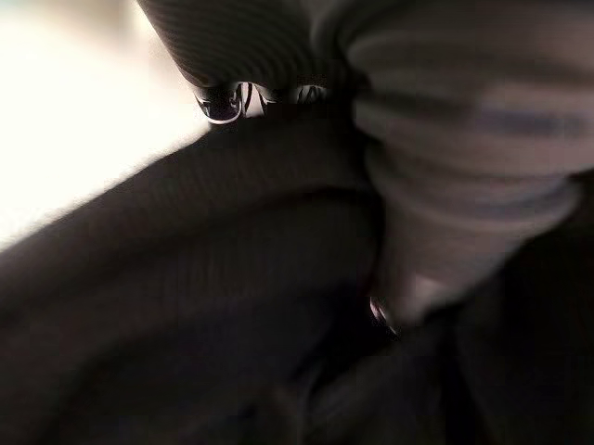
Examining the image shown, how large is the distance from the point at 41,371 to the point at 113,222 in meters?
0.044

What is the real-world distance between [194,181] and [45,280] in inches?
1.83

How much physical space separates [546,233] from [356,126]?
5.8 cm

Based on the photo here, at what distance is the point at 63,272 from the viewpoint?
7.7 cm

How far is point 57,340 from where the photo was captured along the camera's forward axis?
79 millimetres

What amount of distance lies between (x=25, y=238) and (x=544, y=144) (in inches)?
4.59

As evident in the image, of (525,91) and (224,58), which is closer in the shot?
(525,91)

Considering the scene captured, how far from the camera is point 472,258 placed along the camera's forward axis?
0.064m

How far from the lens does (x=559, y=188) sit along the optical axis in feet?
0.184

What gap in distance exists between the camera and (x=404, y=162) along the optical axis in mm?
61

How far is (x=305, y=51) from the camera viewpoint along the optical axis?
65mm

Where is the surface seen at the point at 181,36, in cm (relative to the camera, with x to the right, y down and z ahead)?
(-2.9, -4.8, 6.9)

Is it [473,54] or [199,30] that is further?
[199,30]

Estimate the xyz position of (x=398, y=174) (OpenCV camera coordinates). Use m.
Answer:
(0.024, -0.016, 0.074)

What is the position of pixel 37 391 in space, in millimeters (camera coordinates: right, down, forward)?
(-70, 40, 75)

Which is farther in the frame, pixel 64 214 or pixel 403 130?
pixel 64 214

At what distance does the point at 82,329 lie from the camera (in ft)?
0.275

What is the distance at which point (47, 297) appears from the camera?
0.252 feet

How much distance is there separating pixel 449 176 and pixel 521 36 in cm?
2.4

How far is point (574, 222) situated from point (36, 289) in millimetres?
142

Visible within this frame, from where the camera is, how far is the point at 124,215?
0.254 feet
